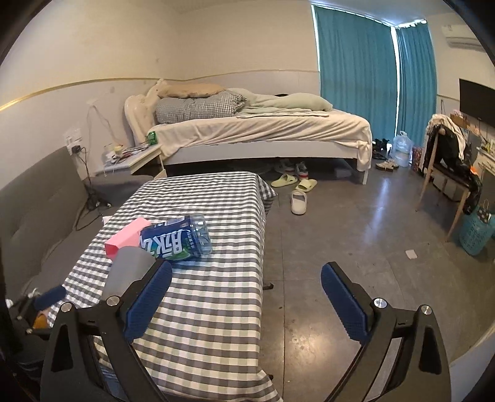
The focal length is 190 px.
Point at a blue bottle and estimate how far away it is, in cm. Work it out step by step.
Location: (179, 239)
Opposite edges: (169, 220), (179, 260)
Size in the image = √((179 - 169)² + (260 - 220)²) = 41 px
True size ≈ 6.3 cm
Distance from the camera = focal length × true size / size in the image = 190 × 6.3 / 41 = 29.2 cm
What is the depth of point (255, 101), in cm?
179.6
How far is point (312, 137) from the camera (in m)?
1.360
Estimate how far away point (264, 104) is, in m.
1.763
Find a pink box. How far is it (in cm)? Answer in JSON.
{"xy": [127, 236], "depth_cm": 27.7}
